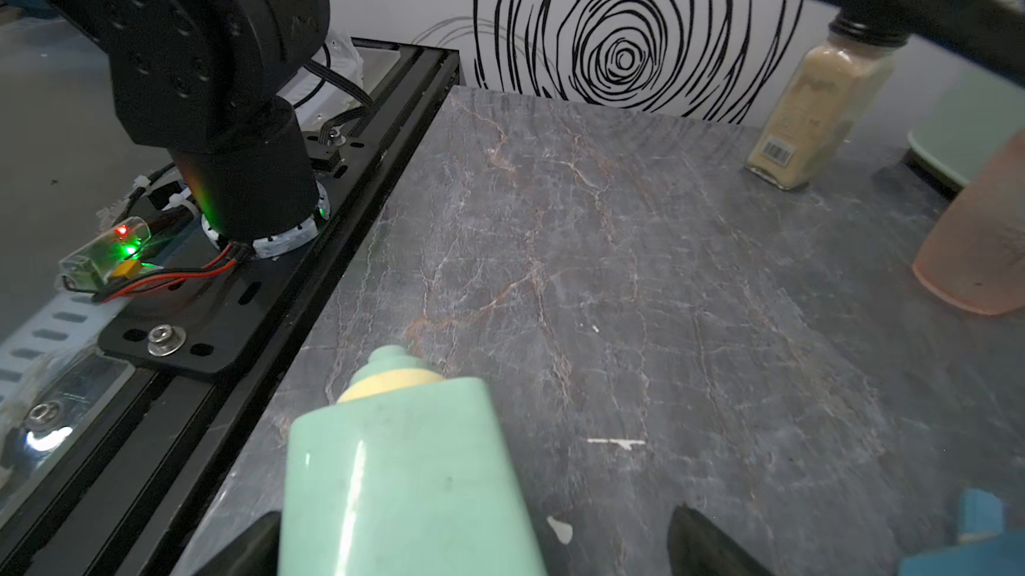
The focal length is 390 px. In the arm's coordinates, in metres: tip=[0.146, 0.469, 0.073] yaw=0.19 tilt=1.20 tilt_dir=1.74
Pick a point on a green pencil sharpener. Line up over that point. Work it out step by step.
Green pencil sharpener: at (408, 503)
Going straight down, the gripper lands at: (485, 528)
Offset right in the picture ≈ -0.017 m
Offset up in the picture ≈ 0.000 m
Picture right, in the arm's axes = (cos(yaw), sin(yaw)) = (cos(0.19), sin(0.19)) = (0.982, 0.189)
Picture up, in the arm's axes = (-sin(yaw), cos(yaw)) = (-0.189, 0.982)
Move = offset right × picture right + offset up × picture up = -0.017 × (0.982, 0.189) + 0.000 × (-0.189, 0.982) = (-0.017, -0.003) m
Target = tip + move = (0.146, 0.469) + (-0.017, -0.003) = (0.129, 0.466) m
Distance to move = √((-0.017)² + (-0.003)²) = 0.017 m
Lined up already (within 0.02 m)? 0.017 < 0.02, so yes
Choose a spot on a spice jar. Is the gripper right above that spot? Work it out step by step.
Spice jar: at (812, 111)
Going straight down, the gripper lands at: (485, 528)
Offset right in the picture ≈ 0.226 m
Offset up in the picture ≈ 0.251 m
Picture right, in the arm's axes = (cos(yaw), sin(yaw)) = (cos(0.19), sin(0.19)) = (0.982, 0.189)
Picture up, in the arm's axes = (-sin(yaw), cos(yaw)) = (-0.189, 0.982)
Move = offset right × picture right + offset up × picture up = 0.226 × (0.982, 0.189) + 0.251 × (-0.189, 0.982) = (0.174, 0.289) m
Target = tip + move = (0.146, 0.469) + (0.174, 0.289) = (0.320, 0.758) m
Distance to move = √(0.174² + 0.289²) = 0.337 m
Lined up (within 0.02 m)? 0.337 ≥ 0.02, so no
